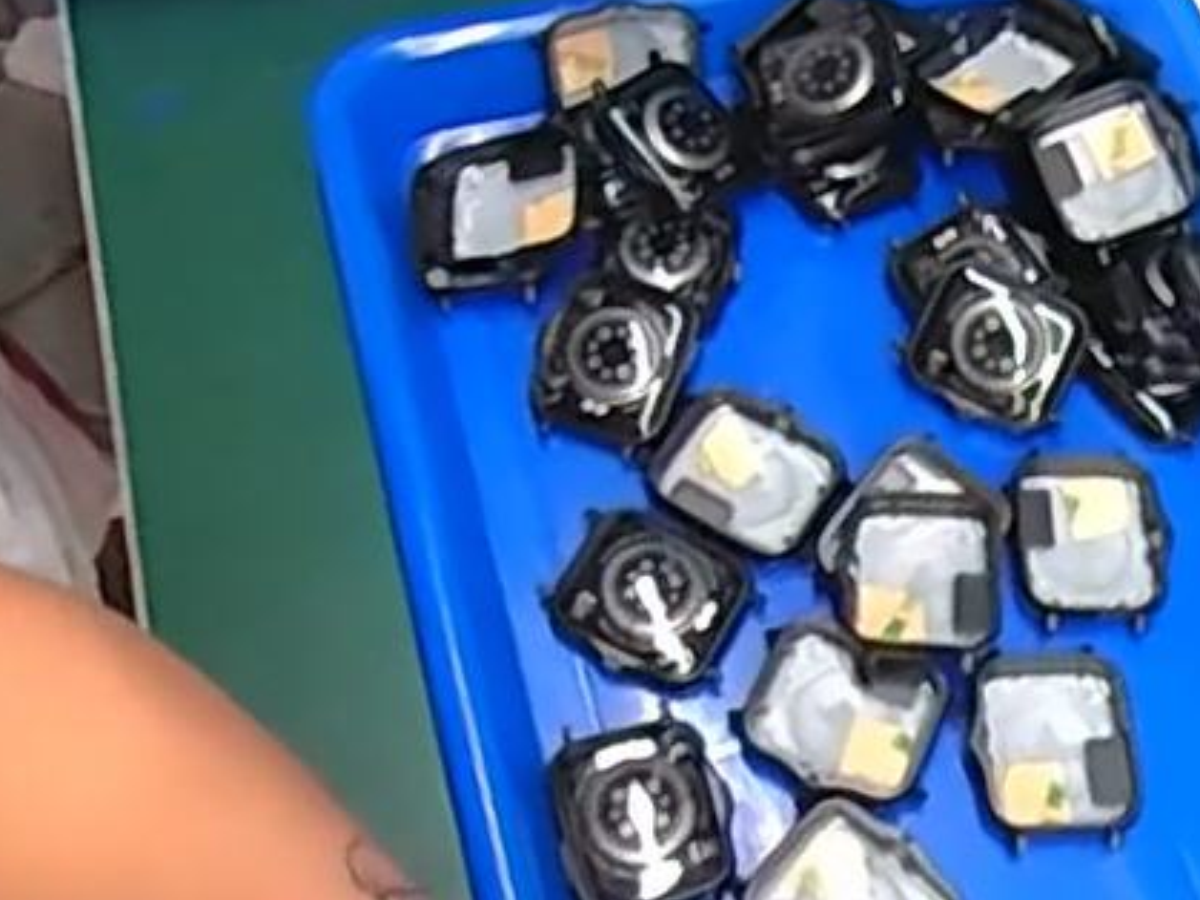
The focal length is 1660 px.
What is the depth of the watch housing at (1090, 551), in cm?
41.9
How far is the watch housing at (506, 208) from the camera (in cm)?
44.3
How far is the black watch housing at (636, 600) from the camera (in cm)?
40.3
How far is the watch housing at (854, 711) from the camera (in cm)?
38.9
